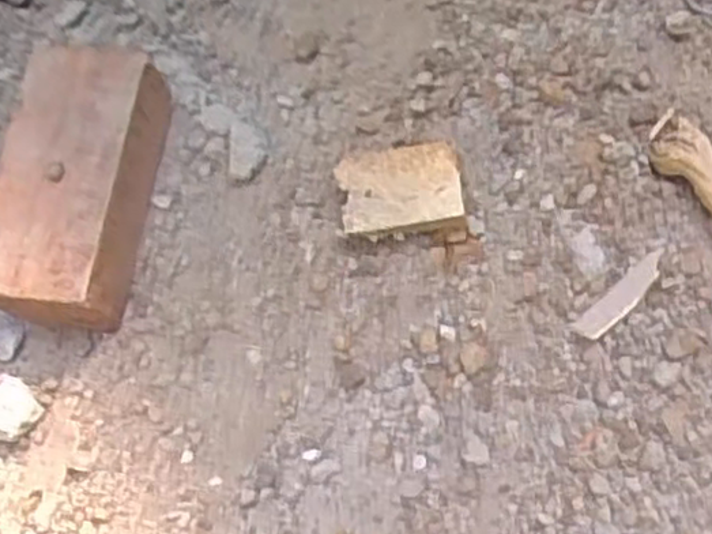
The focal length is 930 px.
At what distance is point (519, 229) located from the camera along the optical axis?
0.422 m

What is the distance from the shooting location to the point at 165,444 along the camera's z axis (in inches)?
16.40

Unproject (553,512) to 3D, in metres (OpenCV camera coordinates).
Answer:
(0.080, 0.099, 0.368)

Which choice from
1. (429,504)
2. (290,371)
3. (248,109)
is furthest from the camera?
(248,109)

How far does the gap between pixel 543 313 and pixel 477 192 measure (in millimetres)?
71

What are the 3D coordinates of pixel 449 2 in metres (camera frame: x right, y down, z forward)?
(0.048, -0.134, 0.477)

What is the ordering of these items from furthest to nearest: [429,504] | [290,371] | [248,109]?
[248,109] → [290,371] → [429,504]

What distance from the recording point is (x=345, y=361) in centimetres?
41.7

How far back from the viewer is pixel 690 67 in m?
0.435

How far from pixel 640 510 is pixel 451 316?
117 mm

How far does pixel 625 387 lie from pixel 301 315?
0.489 ft

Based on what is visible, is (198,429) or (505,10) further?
(505,10)

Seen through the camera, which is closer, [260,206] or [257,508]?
[257,508]

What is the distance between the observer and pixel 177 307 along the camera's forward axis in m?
0.438

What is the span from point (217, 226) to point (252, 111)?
2.52 inches

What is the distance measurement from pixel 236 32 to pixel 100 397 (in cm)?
19.5

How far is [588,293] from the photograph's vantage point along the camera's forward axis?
400mm

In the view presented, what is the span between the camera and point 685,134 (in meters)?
0.417

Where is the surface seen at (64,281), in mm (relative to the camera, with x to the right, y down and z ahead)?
(-124, 6, 415)

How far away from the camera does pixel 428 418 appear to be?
1.304ft

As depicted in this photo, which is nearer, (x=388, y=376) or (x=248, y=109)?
(x=388, y=376)

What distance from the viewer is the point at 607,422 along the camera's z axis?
37.5 centimetres

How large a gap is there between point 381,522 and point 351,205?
0.461ft
